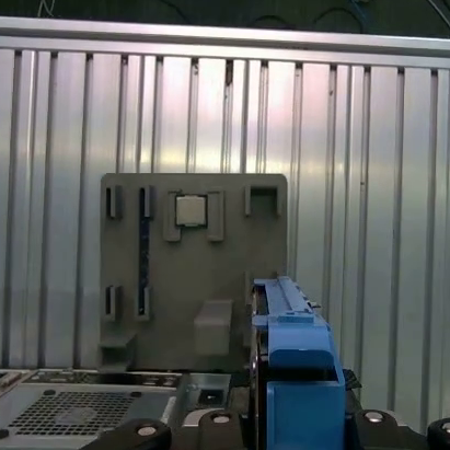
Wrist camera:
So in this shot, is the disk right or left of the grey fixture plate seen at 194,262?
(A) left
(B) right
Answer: B
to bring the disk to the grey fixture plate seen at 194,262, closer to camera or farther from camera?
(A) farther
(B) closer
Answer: A
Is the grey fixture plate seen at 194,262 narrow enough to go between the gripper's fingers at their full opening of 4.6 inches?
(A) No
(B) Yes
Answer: A
